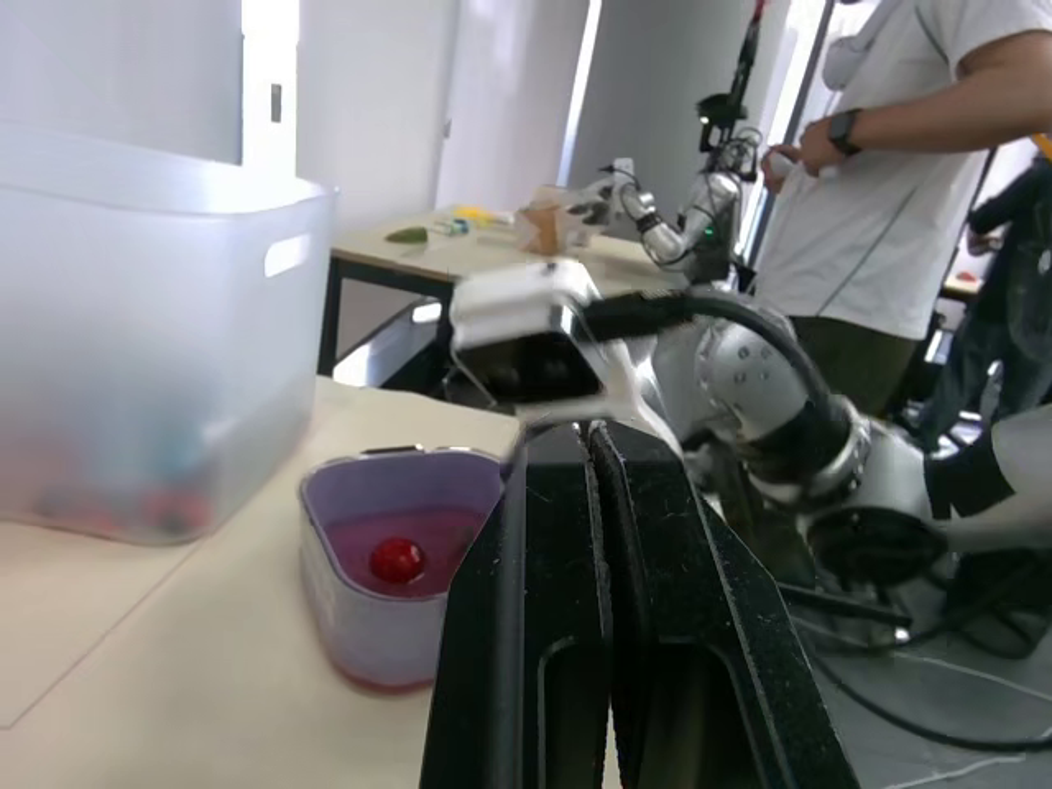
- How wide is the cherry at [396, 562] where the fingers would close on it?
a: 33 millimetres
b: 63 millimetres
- a: 33 millimetres
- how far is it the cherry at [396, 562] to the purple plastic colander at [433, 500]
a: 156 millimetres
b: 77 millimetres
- b: 77 millimetres
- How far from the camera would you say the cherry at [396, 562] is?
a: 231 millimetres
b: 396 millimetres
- b: 396 millimetres
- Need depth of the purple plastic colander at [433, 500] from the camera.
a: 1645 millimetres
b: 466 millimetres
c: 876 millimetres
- b: 466 millimetres
